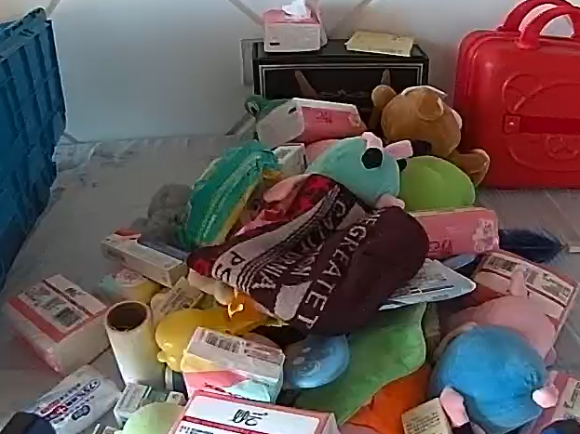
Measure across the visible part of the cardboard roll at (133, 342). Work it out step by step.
True span ≈ 8.4 cm
Endpoints: (125, 300), (142, 385)
Apparent span = sqrt((142 - 125)^2 + (385 - 300)^2) = 87 px
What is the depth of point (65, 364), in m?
0.560
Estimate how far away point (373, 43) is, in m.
0.884
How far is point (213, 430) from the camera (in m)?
0.401
